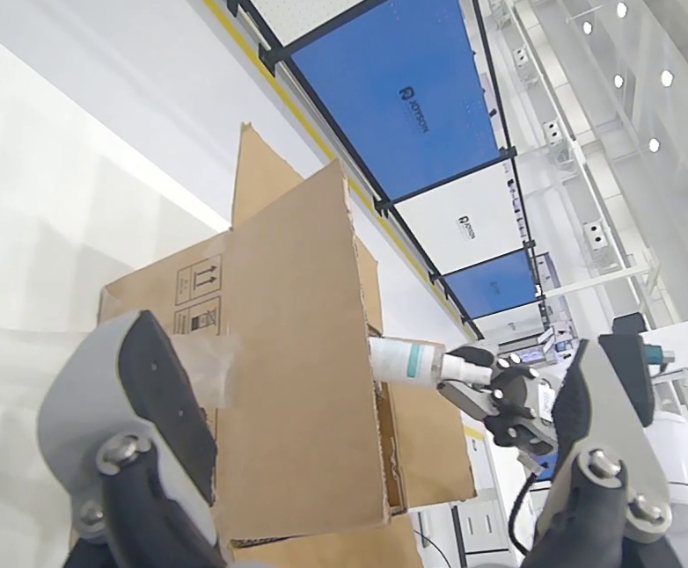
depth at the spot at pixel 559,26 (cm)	669.7
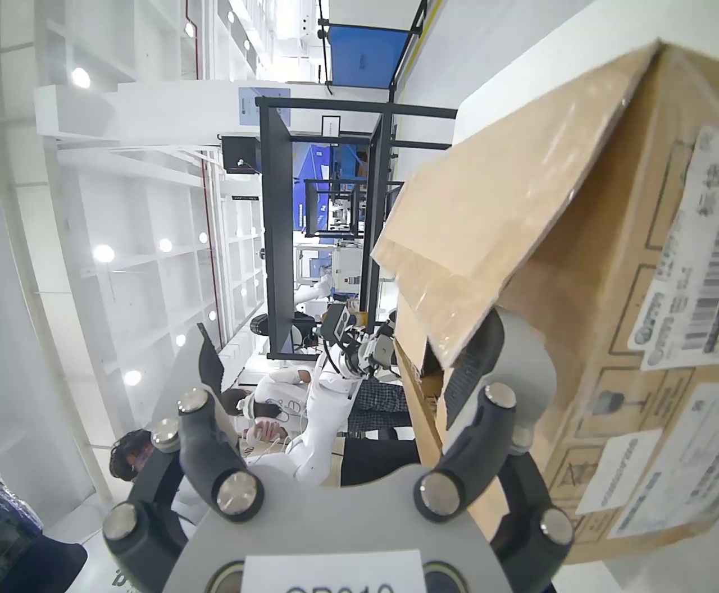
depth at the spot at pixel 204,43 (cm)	355.2
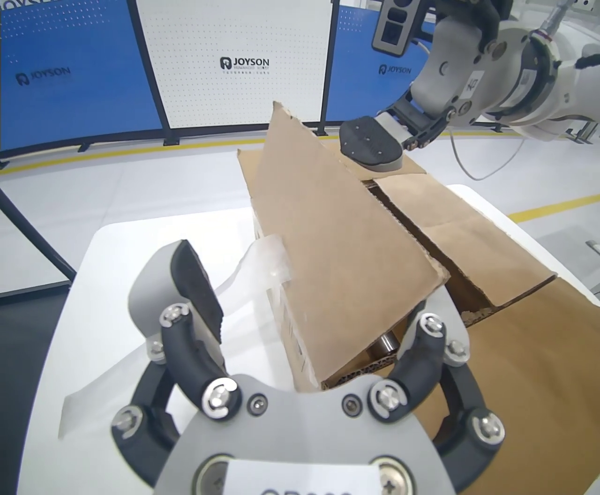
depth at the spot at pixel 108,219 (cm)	130.6
